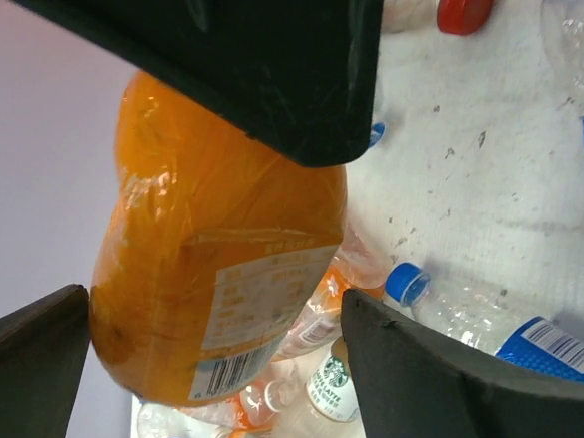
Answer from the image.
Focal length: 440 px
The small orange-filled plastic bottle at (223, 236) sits 6 cm from the gripper's fingertips.
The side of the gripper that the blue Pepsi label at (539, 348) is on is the right.
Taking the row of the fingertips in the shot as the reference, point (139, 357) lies below it.
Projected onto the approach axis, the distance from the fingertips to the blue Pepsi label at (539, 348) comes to 3 cm.
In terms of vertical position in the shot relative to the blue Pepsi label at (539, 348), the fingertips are further up.
